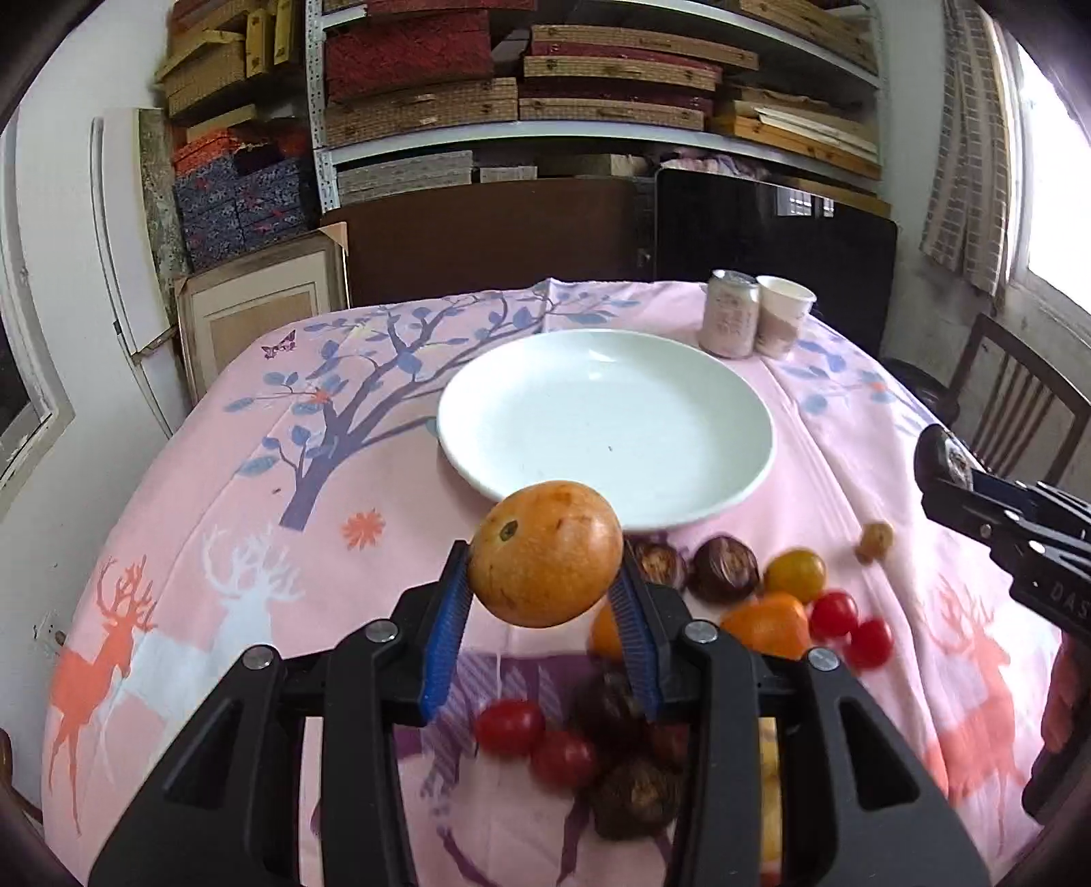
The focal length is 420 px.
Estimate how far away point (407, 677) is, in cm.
6.6
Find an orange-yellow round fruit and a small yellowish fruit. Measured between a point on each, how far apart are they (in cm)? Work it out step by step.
Orange-yellow round fruit: pixel (546, 553), depth ≈ 9.5 cm
Small yellowish fruit: pixel (875, 540), depth ≈ 20.6 cm
Gap in the image plane ≈ 22.3 cm
Depth gap = 20.6 − 9.5 = 11.1 cm
Distance = √(gap in the image plane² + depth gap²) = √(22.3² + 11.1²) = 24.9 cm
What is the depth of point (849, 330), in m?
1.124
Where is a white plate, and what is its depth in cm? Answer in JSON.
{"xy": [607, 423], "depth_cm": 33.2}
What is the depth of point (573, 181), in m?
0.965
